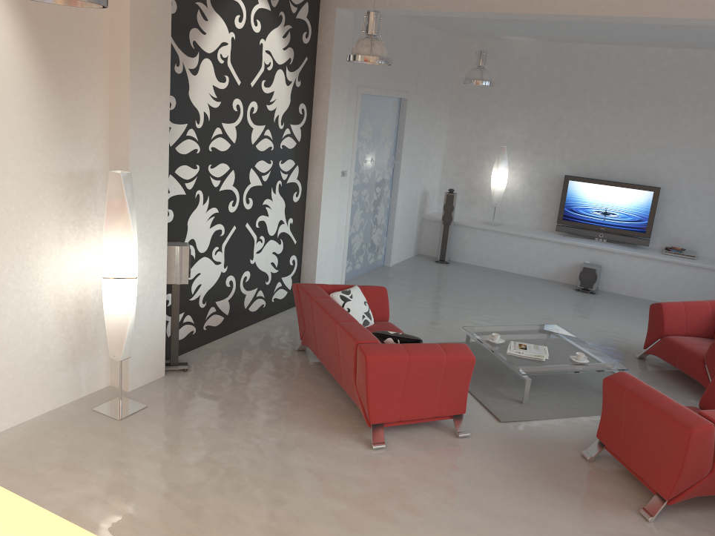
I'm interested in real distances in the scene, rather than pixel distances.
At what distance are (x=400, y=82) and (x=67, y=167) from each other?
5468 millimetres

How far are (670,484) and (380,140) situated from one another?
6054mm

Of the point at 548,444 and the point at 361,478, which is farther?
the point at 548,444

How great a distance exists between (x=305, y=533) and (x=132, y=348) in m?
2.23

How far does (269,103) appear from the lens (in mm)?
6468

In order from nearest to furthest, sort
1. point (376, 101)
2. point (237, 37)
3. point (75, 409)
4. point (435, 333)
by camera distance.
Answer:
point (75, 409), point (237, 37), point (435, 333), point (376, 101)

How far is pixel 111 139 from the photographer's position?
4.82 meters

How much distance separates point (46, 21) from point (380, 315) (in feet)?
11.9

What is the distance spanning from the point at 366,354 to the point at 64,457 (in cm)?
207

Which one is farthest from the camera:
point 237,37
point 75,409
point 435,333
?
point 435,333

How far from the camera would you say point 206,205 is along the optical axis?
234 inches

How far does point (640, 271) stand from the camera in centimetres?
939

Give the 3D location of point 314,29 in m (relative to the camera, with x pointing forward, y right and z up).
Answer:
(6.92, -0.45, 2.51)

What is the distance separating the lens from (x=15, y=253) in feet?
14.2

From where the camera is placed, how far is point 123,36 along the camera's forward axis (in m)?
4.59

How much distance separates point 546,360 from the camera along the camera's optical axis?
590cm

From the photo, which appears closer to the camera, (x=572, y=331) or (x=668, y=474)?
(x=668, y=474)

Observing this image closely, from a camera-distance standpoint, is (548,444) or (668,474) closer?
(668,474)

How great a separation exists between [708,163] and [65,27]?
334 inches

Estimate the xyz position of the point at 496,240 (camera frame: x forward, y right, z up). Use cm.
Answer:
(1029, 218, 43)

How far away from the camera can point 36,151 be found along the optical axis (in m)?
4.33

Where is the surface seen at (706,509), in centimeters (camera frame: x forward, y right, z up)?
(433, 231, -160)

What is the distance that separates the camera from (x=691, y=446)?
394cm
